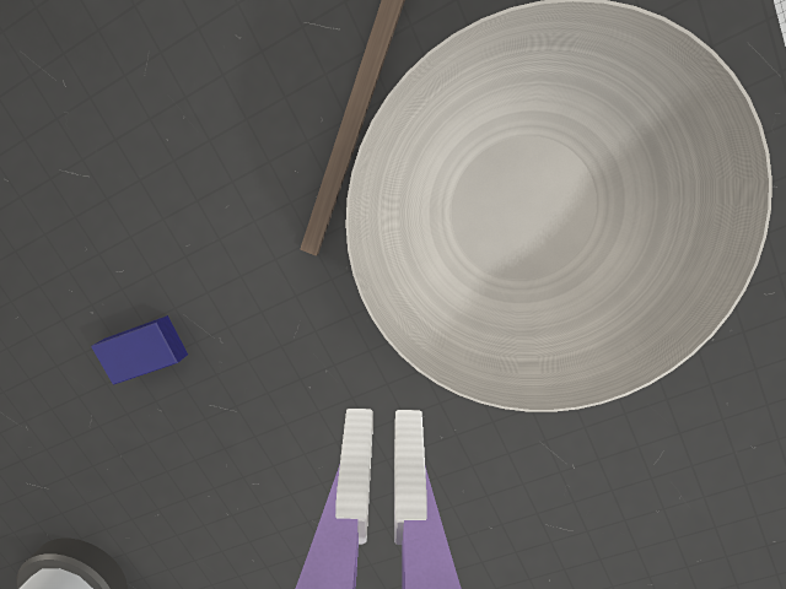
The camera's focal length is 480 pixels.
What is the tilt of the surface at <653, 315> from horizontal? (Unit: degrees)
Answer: 61°
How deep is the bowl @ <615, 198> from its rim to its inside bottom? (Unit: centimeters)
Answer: 7.5 cm
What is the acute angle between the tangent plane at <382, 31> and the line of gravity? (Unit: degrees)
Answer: 90°
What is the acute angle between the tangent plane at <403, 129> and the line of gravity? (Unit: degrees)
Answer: 31°
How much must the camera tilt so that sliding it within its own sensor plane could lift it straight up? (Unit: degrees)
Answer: 72°
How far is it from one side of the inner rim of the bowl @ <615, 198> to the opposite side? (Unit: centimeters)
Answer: 18.9 cm
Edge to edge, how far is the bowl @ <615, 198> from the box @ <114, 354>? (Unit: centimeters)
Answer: 16.5 cm
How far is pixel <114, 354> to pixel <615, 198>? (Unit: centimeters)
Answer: 34.8 cm
